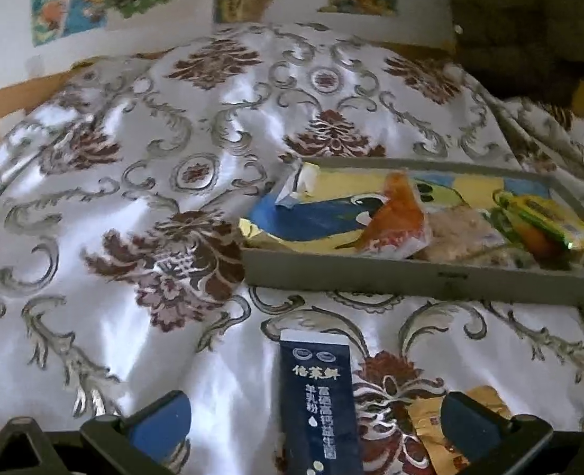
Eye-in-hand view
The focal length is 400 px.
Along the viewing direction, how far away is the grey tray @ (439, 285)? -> 286 mm
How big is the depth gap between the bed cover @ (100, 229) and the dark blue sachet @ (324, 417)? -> 144 mm
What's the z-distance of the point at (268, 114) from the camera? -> 580 mm
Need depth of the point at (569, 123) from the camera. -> 536 mm
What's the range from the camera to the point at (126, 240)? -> 346 mm
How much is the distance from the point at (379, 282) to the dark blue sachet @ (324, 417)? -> 132 mm
